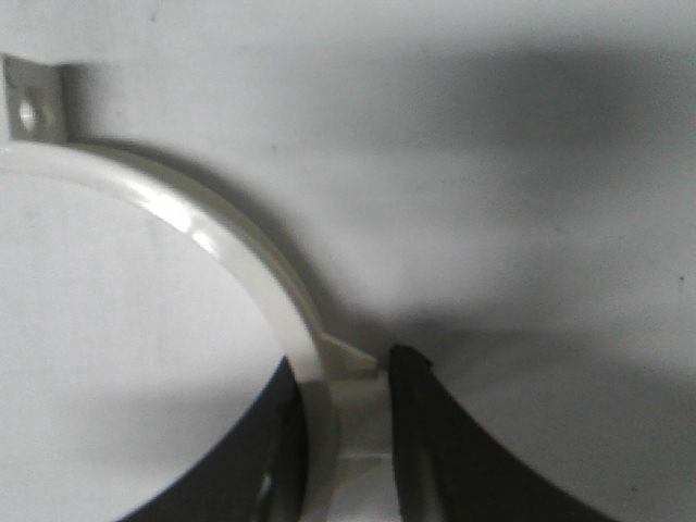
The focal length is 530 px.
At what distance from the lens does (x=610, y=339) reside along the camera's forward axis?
0.421ft

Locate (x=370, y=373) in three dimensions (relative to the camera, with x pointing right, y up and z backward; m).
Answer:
(0.005, -0.025, -0.108)

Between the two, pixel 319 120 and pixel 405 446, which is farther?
pixel 319 120

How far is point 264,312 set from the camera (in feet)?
0.335

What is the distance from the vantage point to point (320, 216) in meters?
0.123

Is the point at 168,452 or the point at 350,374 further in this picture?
the point at 168,452

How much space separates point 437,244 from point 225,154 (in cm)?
5.2

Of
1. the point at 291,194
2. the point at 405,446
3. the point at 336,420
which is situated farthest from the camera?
the point at 291,194

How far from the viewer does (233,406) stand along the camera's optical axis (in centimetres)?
13.2

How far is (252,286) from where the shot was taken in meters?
0.102

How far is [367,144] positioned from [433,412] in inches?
2.39

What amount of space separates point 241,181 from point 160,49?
0.106 ft

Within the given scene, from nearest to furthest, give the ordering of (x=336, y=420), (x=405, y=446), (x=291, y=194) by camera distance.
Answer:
(x=405, y=446) → (x=336, y=420) → (x=291, y=194)

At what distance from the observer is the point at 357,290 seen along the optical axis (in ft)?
0.413

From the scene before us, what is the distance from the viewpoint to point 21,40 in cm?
11.6

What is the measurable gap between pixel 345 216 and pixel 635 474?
9.7 cm

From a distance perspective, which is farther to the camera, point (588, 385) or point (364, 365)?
point (588, 385)

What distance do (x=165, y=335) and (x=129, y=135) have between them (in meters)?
0.047

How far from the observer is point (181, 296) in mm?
125

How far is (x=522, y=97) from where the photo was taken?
11.8cm

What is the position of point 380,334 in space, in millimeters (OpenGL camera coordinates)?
(8, -21, -128)

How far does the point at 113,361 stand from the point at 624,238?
124 millimetres

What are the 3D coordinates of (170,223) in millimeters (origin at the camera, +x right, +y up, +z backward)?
(-33, 5, -102)
